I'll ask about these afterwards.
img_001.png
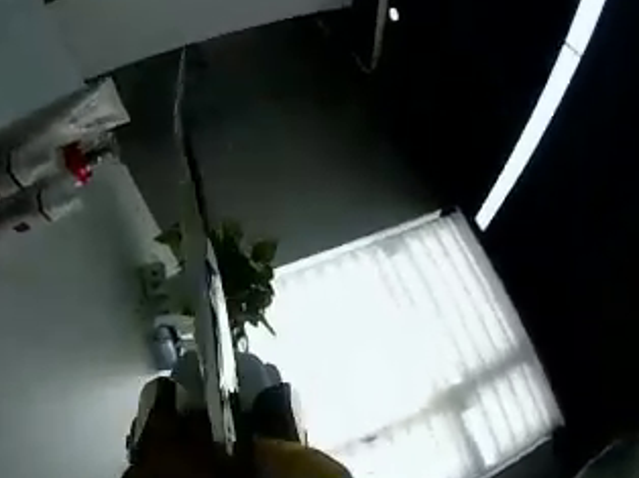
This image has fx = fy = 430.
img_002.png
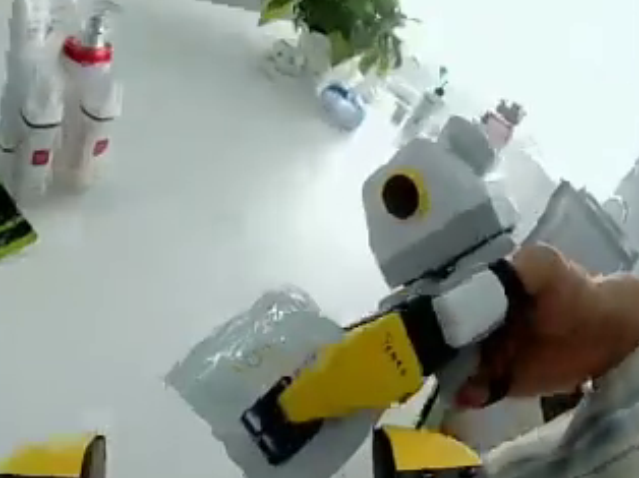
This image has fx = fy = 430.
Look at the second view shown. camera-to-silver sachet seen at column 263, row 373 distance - 0.12 m
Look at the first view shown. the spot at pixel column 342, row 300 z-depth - 2.66 m
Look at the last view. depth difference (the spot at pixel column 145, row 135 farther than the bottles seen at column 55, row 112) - 0.20 m
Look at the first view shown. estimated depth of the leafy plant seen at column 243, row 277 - 1.13 m
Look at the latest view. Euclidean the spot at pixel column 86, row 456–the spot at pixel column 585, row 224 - 1.28 m
